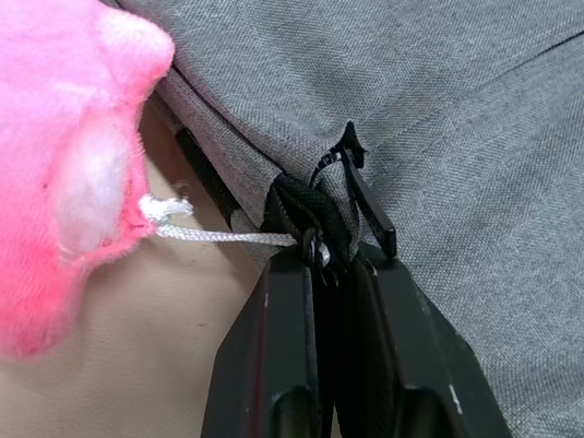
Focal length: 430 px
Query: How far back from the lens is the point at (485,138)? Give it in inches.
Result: 5 in
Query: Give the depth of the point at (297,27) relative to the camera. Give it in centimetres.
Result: 12 cm
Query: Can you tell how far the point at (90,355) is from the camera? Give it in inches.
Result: 4 in
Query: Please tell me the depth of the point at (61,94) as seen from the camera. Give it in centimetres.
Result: 9 cm
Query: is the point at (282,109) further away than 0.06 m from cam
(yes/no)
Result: Yes
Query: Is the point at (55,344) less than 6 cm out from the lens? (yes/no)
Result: No
